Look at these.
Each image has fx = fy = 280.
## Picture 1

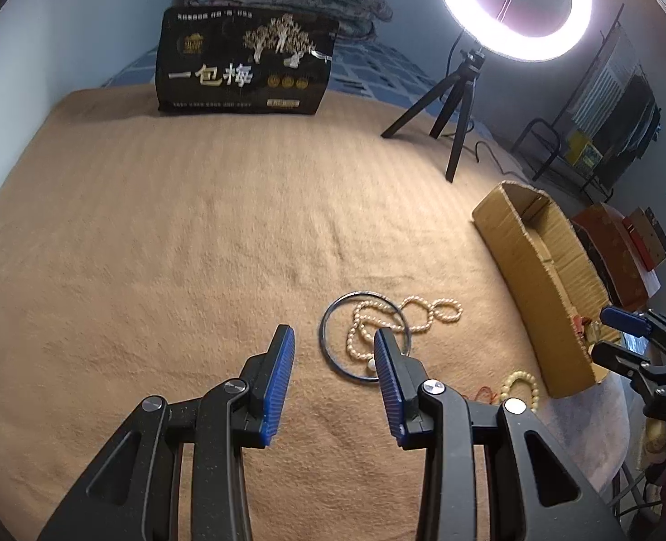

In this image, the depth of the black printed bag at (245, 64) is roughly 0.270 m.
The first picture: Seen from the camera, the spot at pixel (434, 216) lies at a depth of 0.303 m.
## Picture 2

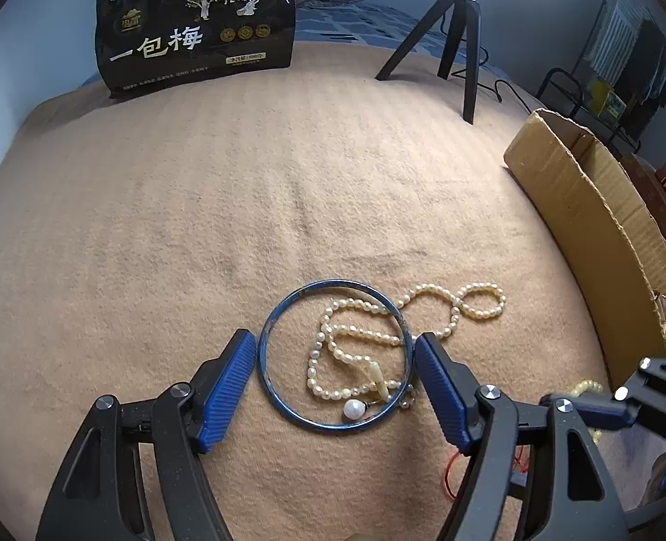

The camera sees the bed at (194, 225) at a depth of 0.142 m.
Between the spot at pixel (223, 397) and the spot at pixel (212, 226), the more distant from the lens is the spot at pixel (212, 226).
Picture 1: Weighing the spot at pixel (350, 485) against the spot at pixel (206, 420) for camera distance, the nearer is the spot at pixel (206, 420).
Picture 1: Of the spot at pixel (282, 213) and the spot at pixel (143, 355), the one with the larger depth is the spot at pixel (282, 213).
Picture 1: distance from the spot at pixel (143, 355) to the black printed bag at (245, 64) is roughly 0.342 m
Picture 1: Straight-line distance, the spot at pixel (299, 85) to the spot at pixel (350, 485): 0.425 m.
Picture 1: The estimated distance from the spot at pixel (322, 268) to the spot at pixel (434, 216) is 0.161 m.
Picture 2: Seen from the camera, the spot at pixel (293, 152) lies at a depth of 0.180 m.
